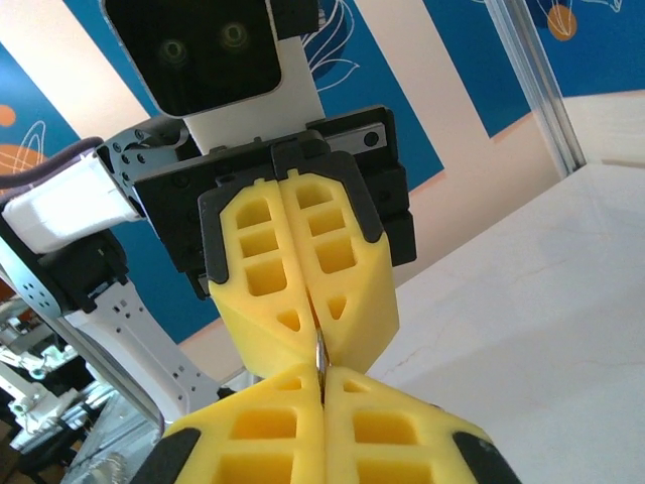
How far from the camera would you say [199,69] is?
0.123m

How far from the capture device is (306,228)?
115mm

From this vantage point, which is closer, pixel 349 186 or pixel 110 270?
pixel 349 186

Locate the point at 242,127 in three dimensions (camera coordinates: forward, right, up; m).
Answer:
(0.152, -0.030, 0.044)

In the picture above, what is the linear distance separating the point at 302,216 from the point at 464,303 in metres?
0.566

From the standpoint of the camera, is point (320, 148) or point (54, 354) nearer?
point (320, 148)

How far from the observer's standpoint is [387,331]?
0.375ft

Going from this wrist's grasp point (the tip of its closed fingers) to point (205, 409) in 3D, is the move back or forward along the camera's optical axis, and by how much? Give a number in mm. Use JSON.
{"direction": "back", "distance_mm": 25}

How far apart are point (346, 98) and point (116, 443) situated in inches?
35.18

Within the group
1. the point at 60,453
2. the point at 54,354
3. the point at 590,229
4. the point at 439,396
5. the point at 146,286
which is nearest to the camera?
the point at 439,396

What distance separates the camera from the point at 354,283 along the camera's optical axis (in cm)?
10.2

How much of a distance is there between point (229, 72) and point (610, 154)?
830 millimetres

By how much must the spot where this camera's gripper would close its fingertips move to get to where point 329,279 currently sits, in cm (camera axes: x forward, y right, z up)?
(1.0, 0.1, 2.4)

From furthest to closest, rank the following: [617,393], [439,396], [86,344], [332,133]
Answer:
[86,344] > [439,396] > [617,393] > [332,133]

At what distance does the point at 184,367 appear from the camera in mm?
489

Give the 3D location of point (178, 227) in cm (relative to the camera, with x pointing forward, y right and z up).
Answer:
(15.1, -5.4, 0.6)

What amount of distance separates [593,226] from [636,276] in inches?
5.64

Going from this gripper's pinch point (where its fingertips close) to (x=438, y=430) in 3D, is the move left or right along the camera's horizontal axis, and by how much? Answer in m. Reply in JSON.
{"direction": "right", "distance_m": 0.018}

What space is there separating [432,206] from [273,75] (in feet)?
2.374

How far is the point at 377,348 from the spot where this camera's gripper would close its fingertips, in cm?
2.2

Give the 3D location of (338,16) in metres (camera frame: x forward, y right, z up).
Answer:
(0.699, 0.031, 0.400)

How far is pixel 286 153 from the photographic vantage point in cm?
13.8

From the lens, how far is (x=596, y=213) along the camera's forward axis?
2.042 ft

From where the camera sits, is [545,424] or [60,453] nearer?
[545,424]

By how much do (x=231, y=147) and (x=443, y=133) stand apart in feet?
2.327

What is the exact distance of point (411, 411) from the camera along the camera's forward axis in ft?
0.227

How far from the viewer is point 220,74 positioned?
126mm
